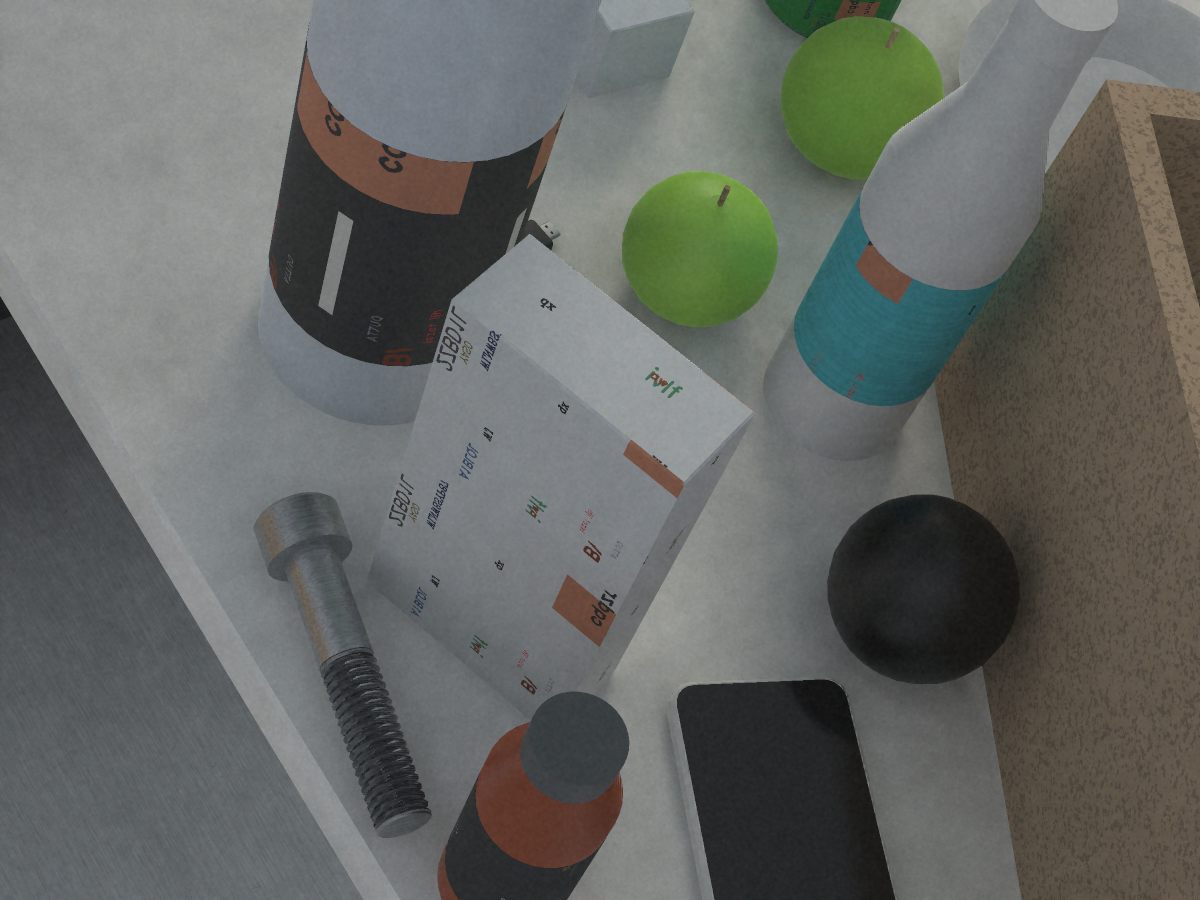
How far away from the viewer does the bottle at <539, 805> sit (cm)?
about 60.8 centimetres
What depth does the camera see the bolt at <343, 653> at (cm)?
about 69.7 centimetres
Is the ball at <923, 589> at a shallower depth than the box at <548, 479>? Return a boolean.
false
As seen in the photo, which lies farther from the camera: the spot at pixel <945, 478> or the spot at pixel <519, 166>?
the spot at pixel <945, 478>
Quick one: depth of the spot at pixel <1009, 301> (cm)?
about 79.0 centimetres
Depth to the spot at pixel <1044, 198>, please. Give it in cm.
about 76.8 centimetres
Could you estimate how far the spot at pixel <520, 589> is from the camera (cm)?
about 67.7 centimetres
